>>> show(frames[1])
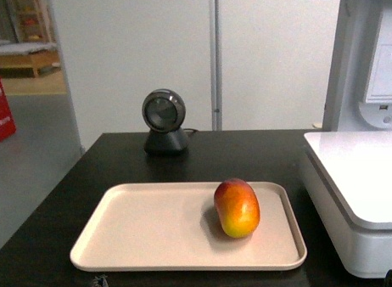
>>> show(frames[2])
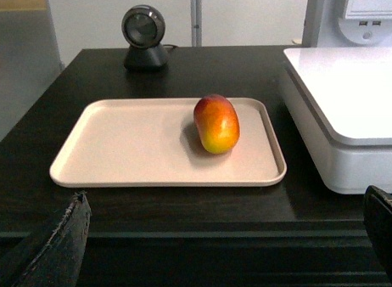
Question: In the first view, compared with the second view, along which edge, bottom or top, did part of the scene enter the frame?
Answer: top

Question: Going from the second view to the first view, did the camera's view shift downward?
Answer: no

